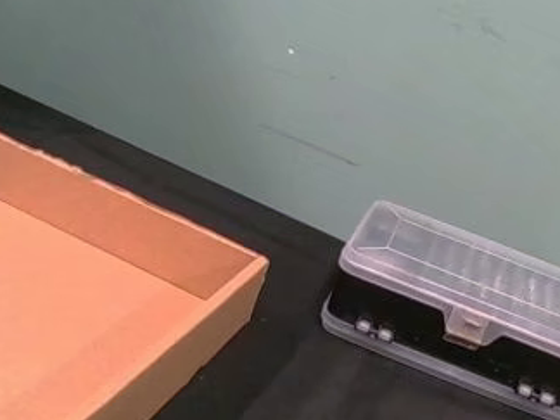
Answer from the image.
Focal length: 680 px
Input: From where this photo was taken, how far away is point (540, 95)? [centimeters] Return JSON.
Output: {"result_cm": 64.3}
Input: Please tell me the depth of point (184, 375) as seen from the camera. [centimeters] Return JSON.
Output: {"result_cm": 30.7}
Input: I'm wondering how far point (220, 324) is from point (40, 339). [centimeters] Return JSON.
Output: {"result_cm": 8.0}
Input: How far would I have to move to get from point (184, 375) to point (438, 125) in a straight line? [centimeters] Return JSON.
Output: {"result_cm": 47.0}
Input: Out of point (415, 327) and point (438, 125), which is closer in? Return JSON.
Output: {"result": "point (415, 327)"}
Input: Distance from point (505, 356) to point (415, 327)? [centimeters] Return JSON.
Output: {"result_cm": 5.0}
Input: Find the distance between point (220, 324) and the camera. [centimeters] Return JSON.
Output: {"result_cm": 32.3}
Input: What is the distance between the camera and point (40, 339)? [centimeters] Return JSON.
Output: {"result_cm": 31.4}
